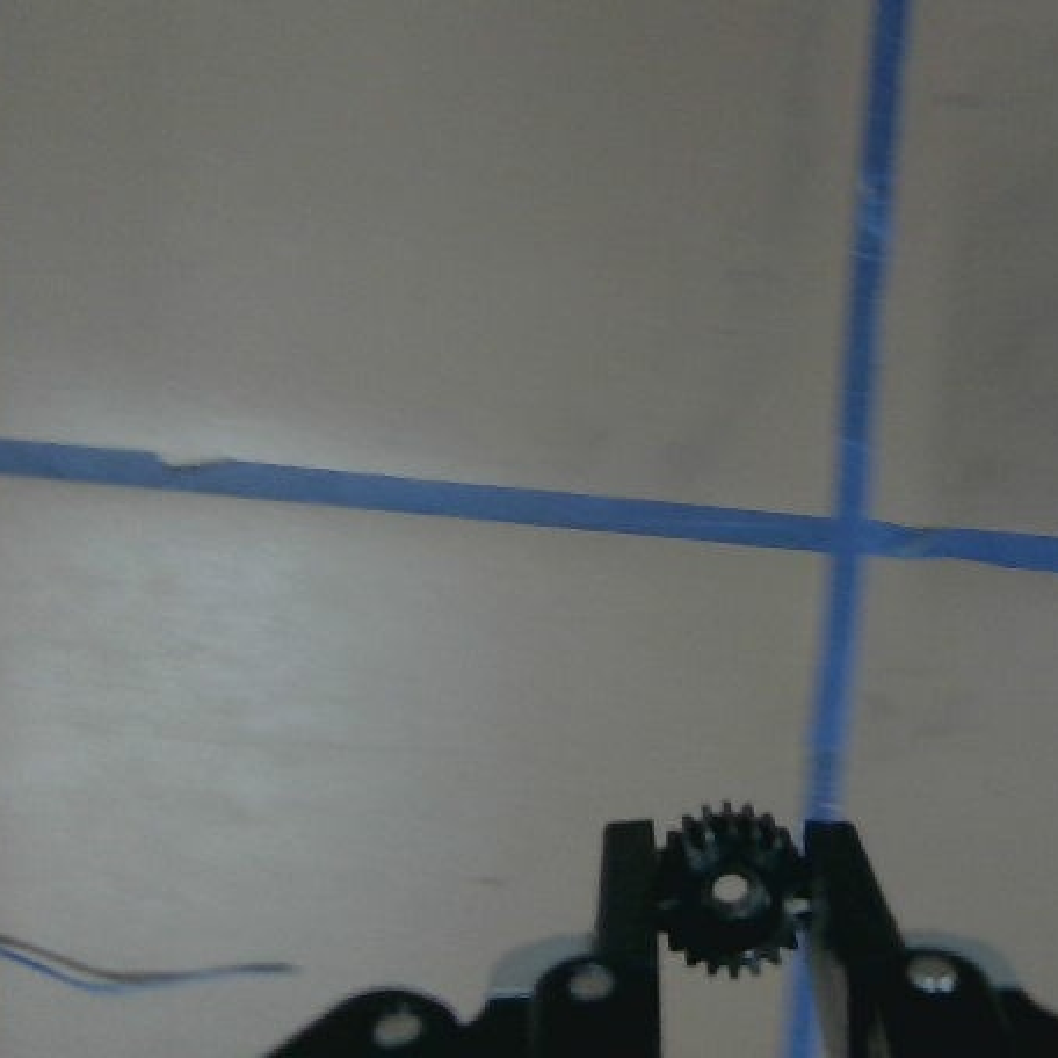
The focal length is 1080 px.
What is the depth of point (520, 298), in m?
0.295
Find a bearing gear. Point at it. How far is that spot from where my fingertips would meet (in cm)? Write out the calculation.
Where the fingertips would meet: pixel (729, 889), depth: about 16.0 cm
Bearing gear: pixel (729, 894), depth: about 15.7 cm
Forward = object depth - fingertip depth = 15.7 - 16.0 = -0.3 cm
Right of the fingertips: about 0.0 cm
Down from the fingertips: about -0.1 cm
Distance = sqrt(forward^2 + right^2 + down^2) = sqrt((-0.3)^2 + 0.0^2 + (-0.1)^2) = 0.3 cm
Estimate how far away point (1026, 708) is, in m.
0.311
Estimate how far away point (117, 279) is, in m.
0.292
